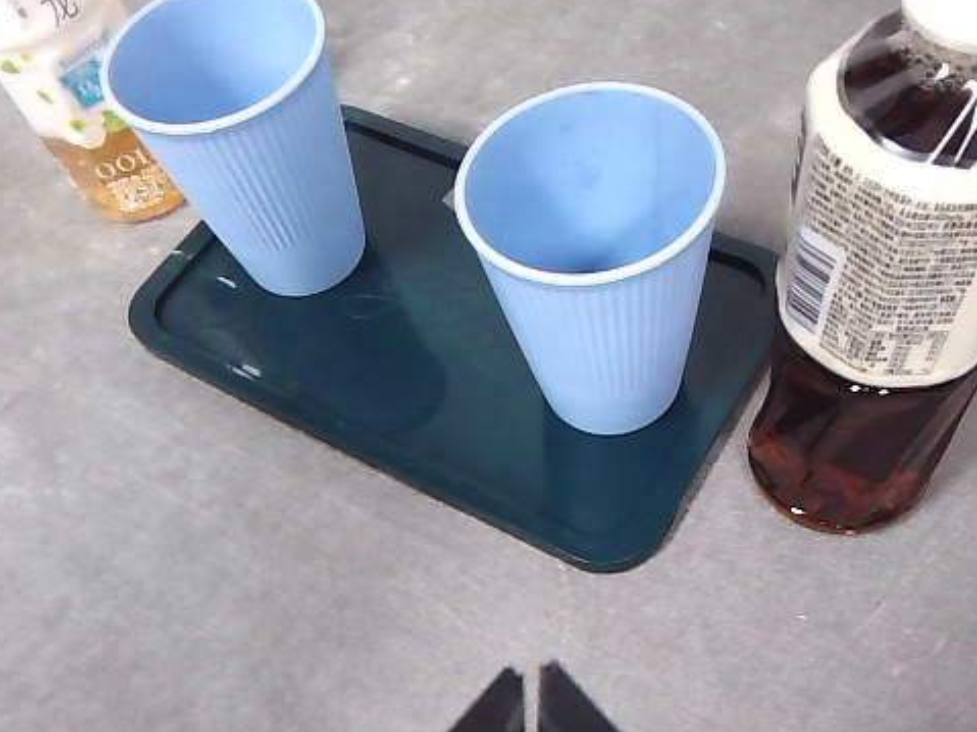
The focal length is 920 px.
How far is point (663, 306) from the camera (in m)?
0.29
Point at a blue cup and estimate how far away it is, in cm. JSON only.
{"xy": [217, 76], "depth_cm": 37.4}
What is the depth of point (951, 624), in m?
0.32
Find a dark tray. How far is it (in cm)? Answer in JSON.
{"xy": [398, 366], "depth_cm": 39.5}
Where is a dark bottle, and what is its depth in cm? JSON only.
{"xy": [951, 133], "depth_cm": 18.7}
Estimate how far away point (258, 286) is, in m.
0.43
